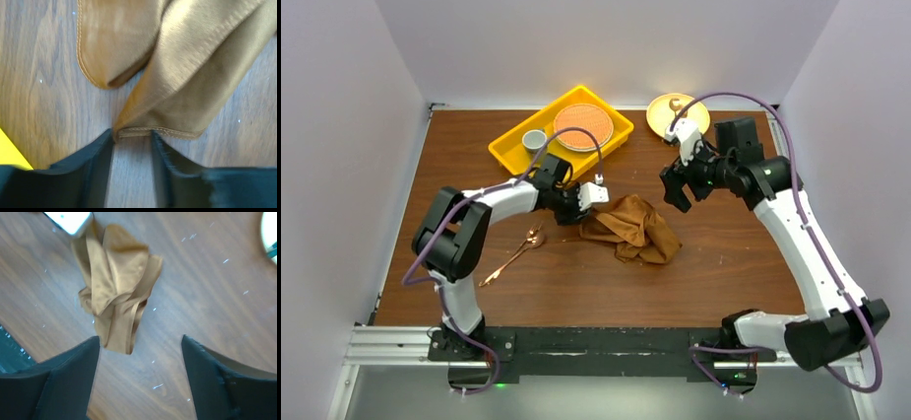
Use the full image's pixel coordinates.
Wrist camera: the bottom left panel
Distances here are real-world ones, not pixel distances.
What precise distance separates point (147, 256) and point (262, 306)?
29.6 centimetres

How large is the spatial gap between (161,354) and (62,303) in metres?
0.252

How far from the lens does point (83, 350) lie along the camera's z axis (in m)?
0.108

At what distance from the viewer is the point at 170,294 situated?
38.5 cm

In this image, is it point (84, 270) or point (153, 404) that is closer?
point (84, 270)

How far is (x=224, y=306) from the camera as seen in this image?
0.393 meters

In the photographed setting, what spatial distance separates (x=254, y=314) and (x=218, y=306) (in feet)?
0.291

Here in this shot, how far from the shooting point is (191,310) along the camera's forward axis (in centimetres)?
39.0

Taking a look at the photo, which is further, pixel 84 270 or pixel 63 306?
pixel 63 306

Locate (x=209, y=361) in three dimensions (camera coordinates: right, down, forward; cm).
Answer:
(3.5, 2.3, 8.8)

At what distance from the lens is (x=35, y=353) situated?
0.385m

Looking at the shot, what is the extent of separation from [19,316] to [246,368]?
0.442 meters

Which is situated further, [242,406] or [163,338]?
[163,338]

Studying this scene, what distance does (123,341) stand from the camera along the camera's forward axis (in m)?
0.312

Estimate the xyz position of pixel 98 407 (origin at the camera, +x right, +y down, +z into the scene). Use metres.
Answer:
(-0.104, 0.210, 0.402)

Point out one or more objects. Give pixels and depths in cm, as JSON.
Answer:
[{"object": "napkin", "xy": [117, 285], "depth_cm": 31.3}]

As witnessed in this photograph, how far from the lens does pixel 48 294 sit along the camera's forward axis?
0.375 meters

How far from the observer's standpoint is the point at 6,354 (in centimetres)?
38.0
